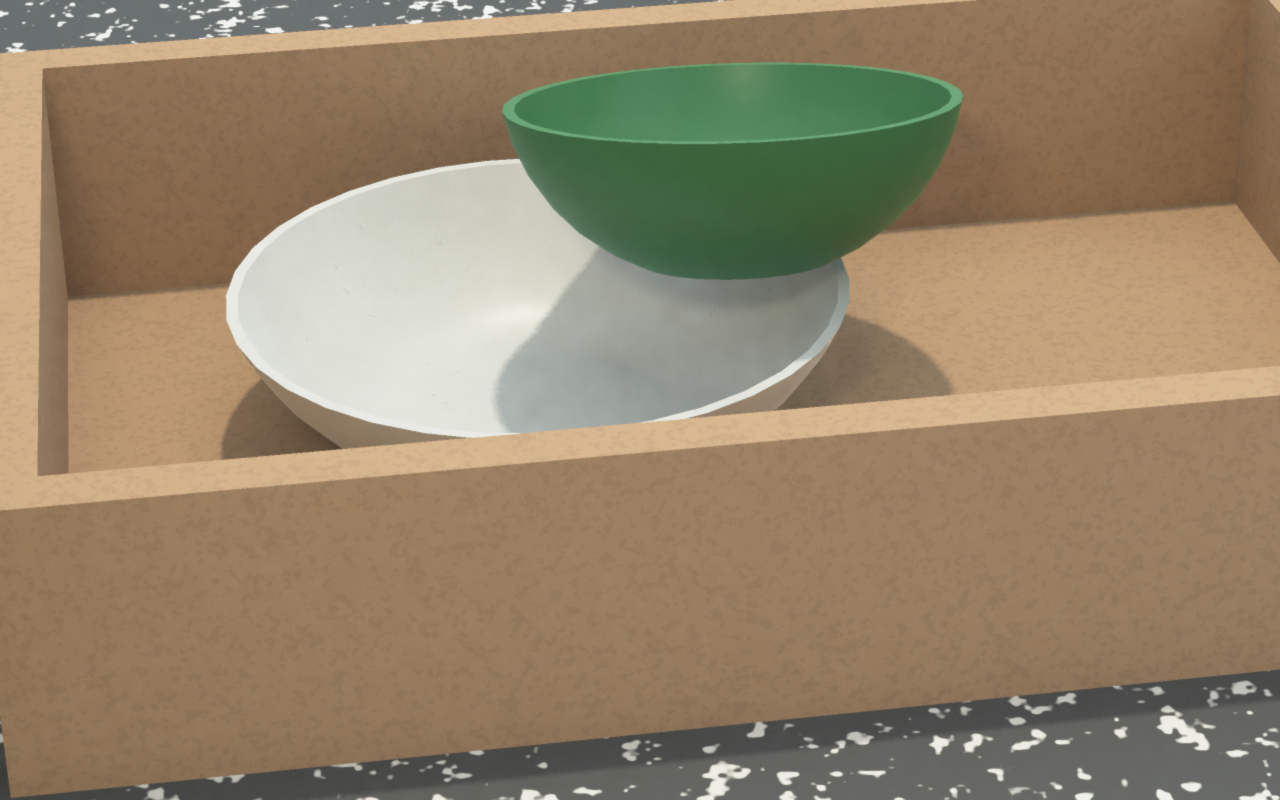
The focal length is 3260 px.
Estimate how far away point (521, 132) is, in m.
0.83
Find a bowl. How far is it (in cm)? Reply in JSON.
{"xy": [505, 319], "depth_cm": 91.9}
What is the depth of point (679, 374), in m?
0.90
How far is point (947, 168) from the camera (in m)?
0.98
